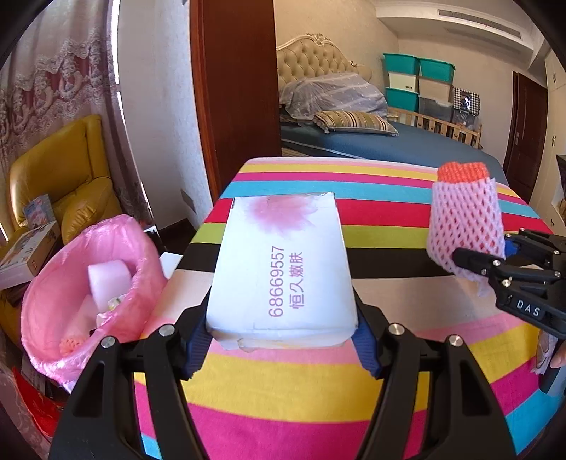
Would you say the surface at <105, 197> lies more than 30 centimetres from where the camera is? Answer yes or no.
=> yes
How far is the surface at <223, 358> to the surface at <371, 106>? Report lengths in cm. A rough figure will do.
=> 226 centimetres
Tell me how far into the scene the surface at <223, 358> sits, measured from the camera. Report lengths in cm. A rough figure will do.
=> 14 centimetres
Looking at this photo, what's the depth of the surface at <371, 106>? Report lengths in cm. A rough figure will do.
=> 173 centimetres
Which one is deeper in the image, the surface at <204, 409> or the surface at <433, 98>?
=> the surface at <433, 98>
